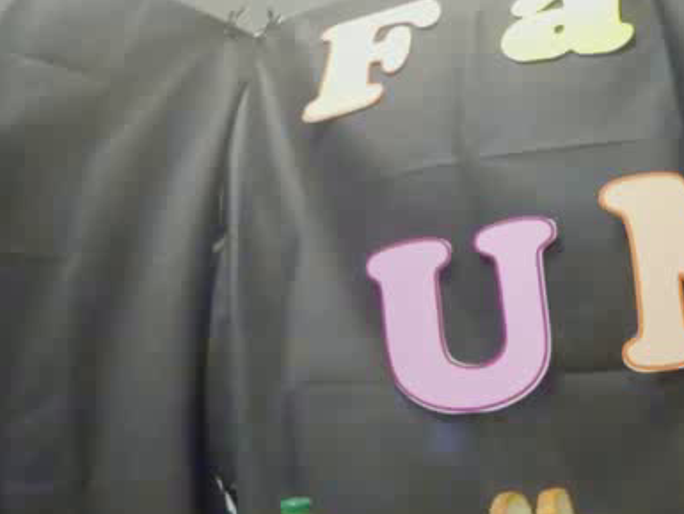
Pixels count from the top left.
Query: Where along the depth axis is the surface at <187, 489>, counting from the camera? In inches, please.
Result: Roughly 33.9 in
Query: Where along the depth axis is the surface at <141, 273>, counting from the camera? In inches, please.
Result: Roughly 38.9 in
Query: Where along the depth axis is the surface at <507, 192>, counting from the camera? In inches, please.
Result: Roughly 33.3 in
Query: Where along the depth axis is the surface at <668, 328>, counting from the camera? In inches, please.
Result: Roughly 25.8 in
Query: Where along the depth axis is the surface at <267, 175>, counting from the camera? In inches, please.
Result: Roughly 43.9 in
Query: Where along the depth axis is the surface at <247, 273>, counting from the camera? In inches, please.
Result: Roughly 40.6 in
